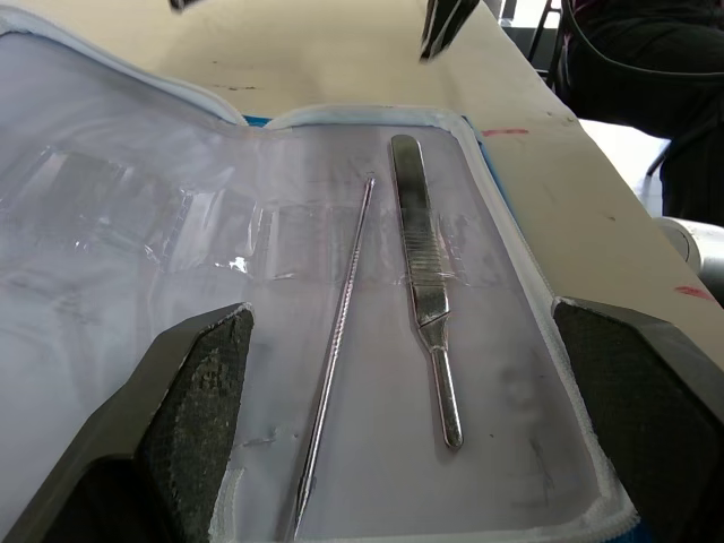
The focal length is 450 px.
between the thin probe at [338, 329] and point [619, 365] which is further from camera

In this photo, of the thin probe at [338, 329] and point [619, 365], the more distant one is the thin probe at [338, 329].

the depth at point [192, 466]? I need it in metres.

The depth of point [192, 466] is 0.064 m.

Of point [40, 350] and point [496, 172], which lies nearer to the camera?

Between point [40, 350] and point [496, 172], the one closer to the camera is point [40, 350].

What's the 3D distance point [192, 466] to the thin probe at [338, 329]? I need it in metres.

Measured point to point, point [192, 466] and the thin probe at [338, 329] are 0.045 m apart.

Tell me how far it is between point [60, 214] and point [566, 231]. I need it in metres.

The Euclidean distance from point [60, 214] to point [566, 231] measures 0.147 m.

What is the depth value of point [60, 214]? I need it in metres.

The picture puts point [60, 214] at a depth of 0.117 m.

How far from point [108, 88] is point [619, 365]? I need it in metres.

The Euclidean distance from point [619, 365] to point [108, 88] measures 0.177 m.

